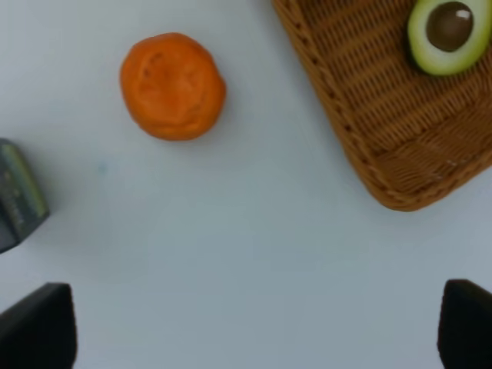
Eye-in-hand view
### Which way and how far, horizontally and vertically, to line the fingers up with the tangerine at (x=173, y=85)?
Shift 5.1 centimetres to the left and 2.1 centimetres up.

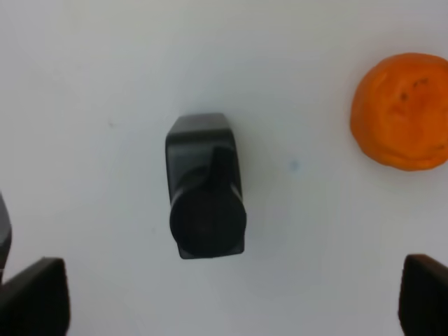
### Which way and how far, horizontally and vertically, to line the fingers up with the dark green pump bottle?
Shift 1.2 centimetres to the left and 0.0 centimetres up.

